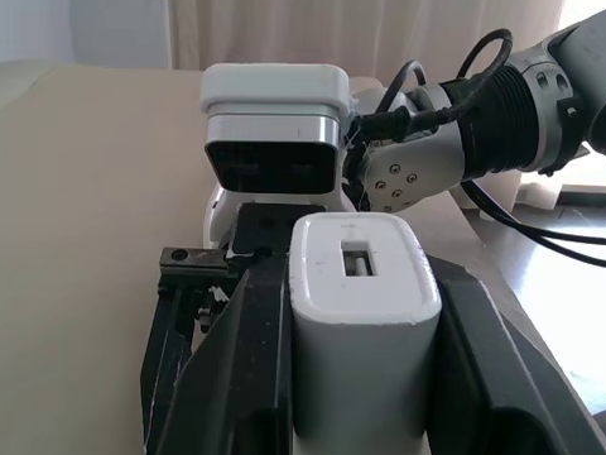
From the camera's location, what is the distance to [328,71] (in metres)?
0.150

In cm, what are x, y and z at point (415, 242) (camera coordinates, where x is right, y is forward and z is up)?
(1.9, 8.2, -0.2)

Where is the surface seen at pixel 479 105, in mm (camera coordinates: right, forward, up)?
(92, 260, 64)

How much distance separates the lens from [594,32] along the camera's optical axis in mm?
262

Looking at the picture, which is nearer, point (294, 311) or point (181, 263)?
point (294, 311)

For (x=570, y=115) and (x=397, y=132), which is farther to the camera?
(x=570, y=115)

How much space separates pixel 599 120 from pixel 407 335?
9.34 inches

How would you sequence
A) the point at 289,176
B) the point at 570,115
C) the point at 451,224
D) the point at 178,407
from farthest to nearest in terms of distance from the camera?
the point at 451,224 → the point at 570,115 → the point at 289,176 → the point at 178,407

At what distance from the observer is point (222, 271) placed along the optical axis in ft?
0.643

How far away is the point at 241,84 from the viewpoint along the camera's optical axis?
149 millimetres

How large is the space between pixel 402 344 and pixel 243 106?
102 millimetres

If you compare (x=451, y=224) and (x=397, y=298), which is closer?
(x=397, y=298)

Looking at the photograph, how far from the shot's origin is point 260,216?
0.196 metres

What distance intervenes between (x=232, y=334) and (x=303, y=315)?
0.010 m

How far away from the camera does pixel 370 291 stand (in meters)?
0.072

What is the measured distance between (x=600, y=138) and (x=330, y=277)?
0.243m

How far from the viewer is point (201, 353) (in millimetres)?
69

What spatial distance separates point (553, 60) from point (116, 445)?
279 mm

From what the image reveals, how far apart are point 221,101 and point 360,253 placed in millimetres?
87

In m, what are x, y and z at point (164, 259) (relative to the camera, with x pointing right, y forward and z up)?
(-0.055, 0.198, -0.013)

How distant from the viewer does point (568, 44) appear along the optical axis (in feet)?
0.882

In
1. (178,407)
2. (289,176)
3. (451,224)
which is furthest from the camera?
(451,224)

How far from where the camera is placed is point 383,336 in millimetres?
69
